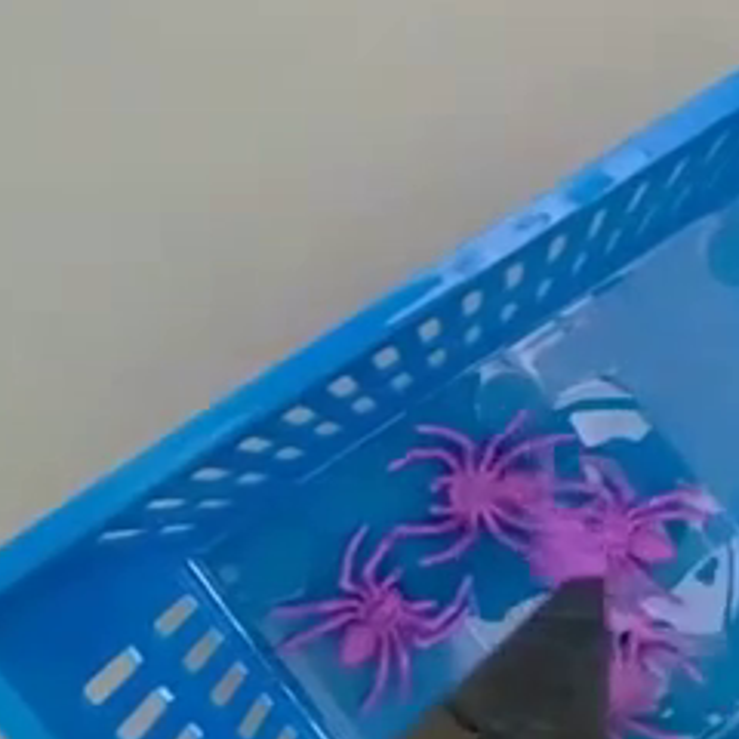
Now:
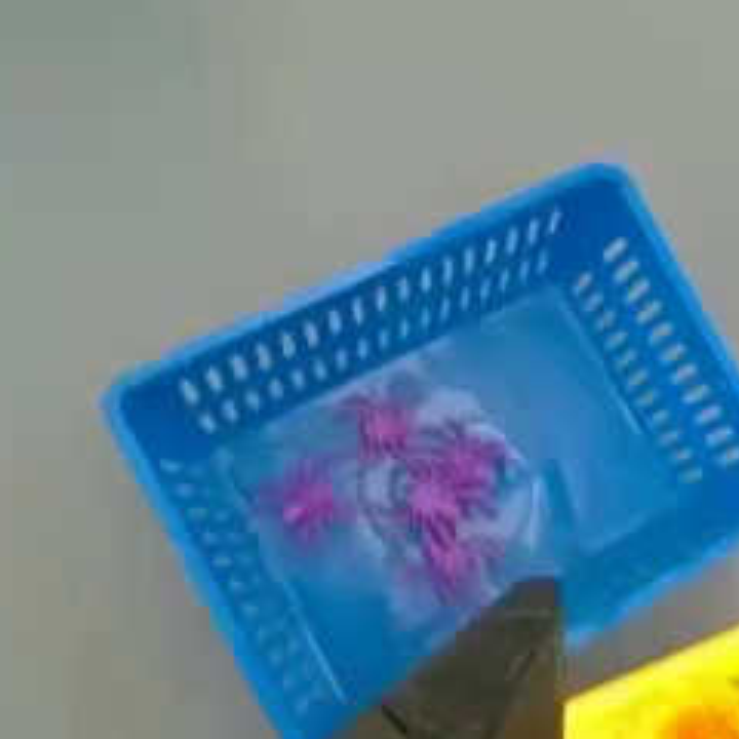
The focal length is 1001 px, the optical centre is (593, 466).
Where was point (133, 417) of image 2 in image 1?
[0, 631]
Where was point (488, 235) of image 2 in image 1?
[682, 153]
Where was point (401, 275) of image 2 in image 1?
[512, 258]
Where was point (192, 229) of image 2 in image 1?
[97, 135]
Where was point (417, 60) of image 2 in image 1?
out of view
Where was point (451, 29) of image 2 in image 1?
out of view
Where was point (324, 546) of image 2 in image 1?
[405, 682]
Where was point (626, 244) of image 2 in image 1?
out of view
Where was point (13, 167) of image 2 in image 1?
out of view
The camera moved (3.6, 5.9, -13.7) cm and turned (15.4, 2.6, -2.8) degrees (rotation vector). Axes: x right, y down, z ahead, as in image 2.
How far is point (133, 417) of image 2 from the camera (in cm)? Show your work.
Same point in image 1: (0, 631)
Lens distortion: small
Corrected for the turn = (0, 631) rotated by (-15.4, -2.6, 2.8) degrees = (-132, 902)
Parallax in y = 902 - 417 = 485 px
Pixels from centre = 902 - 466 = 436 px
Depth = (focal length * move down - pixels from centre * move ahead) / parallax = (1001 * 5.9 - 436 * (-13.7)) / 485 = (5905.9 - (-5973.2)) / 485 = 11879.1 / 485 = 24.5 cm
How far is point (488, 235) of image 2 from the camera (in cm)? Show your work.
Same point in image 1: (682, 153)
Lens distortion: small
Corrected for the turn = (682, 153) rotated by (-15.4, -2.6, 2.8) degrees = (641, 435)
Parallax in y = 435 - 235 = 200 px
Pixels from centre = 435 - 466 = -31 px
Depth = (focal length * move down - pixels from centre * move ahead) / parallax = (1001 * 5.9 - (-31) * (-13.7)) / 200 = (5905.9 - 424.7) / 200 = 5481.2 / 200 = 27.4 cm
